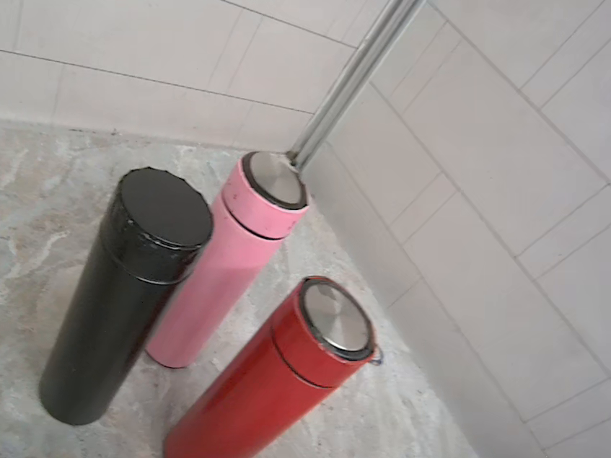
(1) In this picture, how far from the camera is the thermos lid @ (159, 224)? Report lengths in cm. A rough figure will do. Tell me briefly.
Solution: The thermos lid @ (159, 224) has a depth from the camera of 27 cm.
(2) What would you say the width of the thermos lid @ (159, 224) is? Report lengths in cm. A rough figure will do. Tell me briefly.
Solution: The true width of the thermos lid @ (159, 224) is 6 cm.
